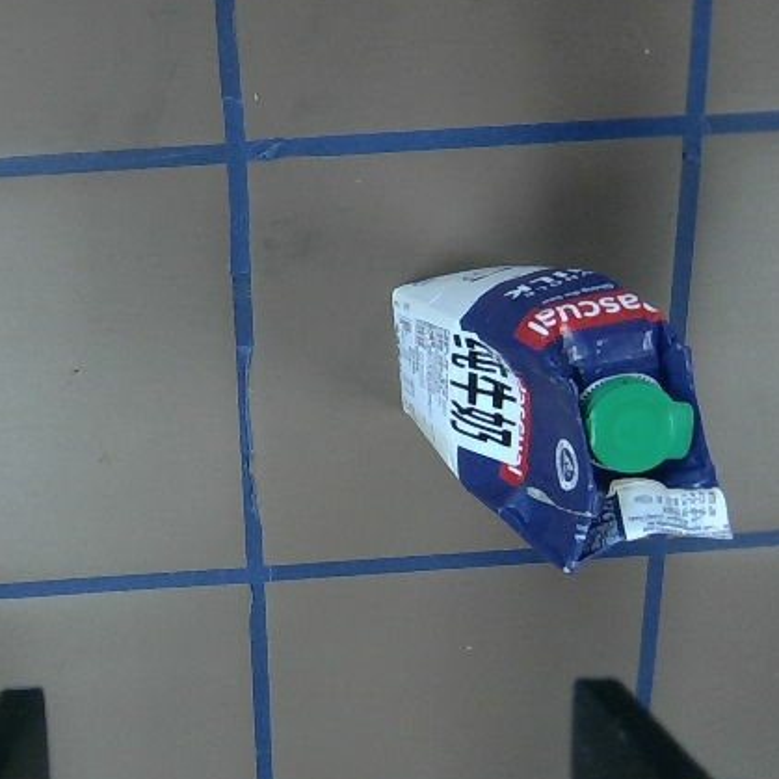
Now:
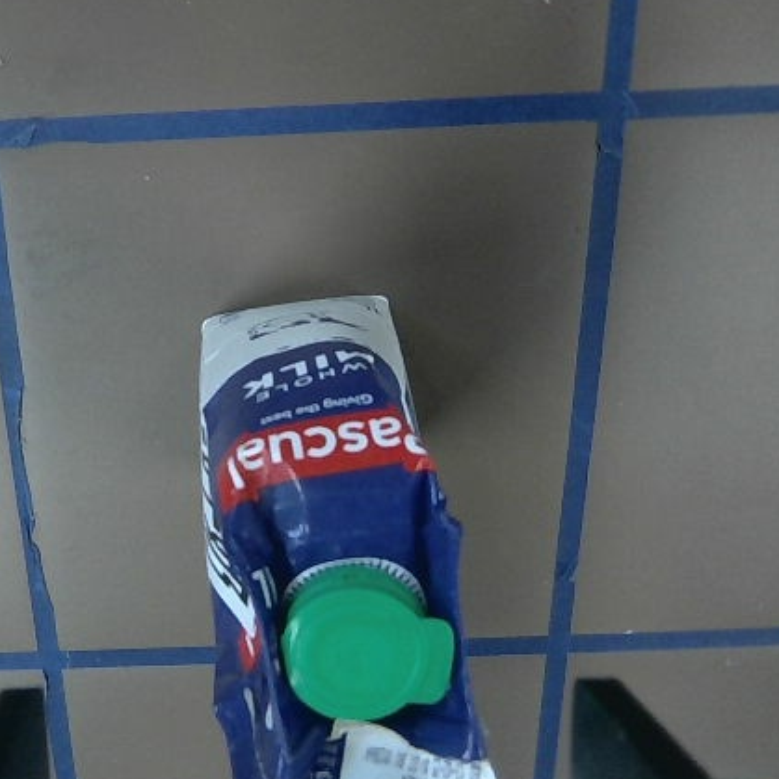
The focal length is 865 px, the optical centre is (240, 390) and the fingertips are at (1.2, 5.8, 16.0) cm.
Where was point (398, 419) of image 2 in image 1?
[633, 295]
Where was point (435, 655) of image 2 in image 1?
[683, 425]
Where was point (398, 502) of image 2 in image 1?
[646, 339]
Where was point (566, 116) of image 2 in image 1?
[660, 132]
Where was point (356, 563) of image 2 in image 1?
[625, 376]
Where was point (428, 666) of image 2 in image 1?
[678, 432]
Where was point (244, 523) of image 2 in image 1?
[552, 356]
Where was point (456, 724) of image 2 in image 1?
[696, 469]
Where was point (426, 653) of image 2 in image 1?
[677, 424]
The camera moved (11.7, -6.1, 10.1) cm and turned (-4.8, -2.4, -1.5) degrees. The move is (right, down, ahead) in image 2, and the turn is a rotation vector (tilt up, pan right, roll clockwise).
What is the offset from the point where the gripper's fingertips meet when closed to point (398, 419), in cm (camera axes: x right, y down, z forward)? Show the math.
In image 1: (633, 295)
Lens distortion: small
With the camera's turn undone = (633, 295) rotated by (4.8, 2.4, 1.5) degrees = (686, 229)
Parallax in x = 686 − 398 = 288 px
Pixels from centre = 686 − 240 = 446 px
Depth = (focal length × move right − pixels from centre × move ahead) / parallax = (865 × 11.7 − 446 × 10.1) / 288 = (10120.5 − 4504.6) / 288 = 5615.9 / 288 = 19.5 cm
Right of the camera = (x − centre x) × depth / focal length = (398 − 240) × 19.5 / 865 = 3.6 cm
Down from the camera = (y − centre y) × depth / focal length = (419 − 390) × 19.5 / 865 = 0.7 cm
Offset = (right, down, depth) − fingertips = (3.6, 0.7, 19.5) − (1.2, 5.8, 16.0) = (2.4, -5.1, 3.5) cm
Between the fingers? no
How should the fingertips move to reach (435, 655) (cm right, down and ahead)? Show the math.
In image 1: (683, 425)
Lens distortion: small
With the camera's turn undone = (683, 425) rotated by (4.8, 2.4, 1.5) degrees = (729, 365)
Parallax in x = 729 − 435 = 294 px
Pixels from centre = 729 − 240 = 489 px
Depth = (focal length × move right − pixels from centre × move ahead) / parallax = (865 × 11.7 − 489 × 10.1) / 294 = (10120.5 − 4938.9) / 294 = 5181.6 / 294 = 17.6 cm
Right of the camera = (x − centre x) × depth / focal length = (435 − 240) × 17.6 / 865 = 4.0 cm
Down from the camera = (y − centre y) × depth / focal length = (655 − 390) × 17.6 / 865 = 5.4 cm
Offset = (right, down, depth) − fingertips = (4.0, 5.4, 17.6) − (1.2, 5.8, 16.0) = (2.8, -0.4, 1.6) cm
Between the fingers? no
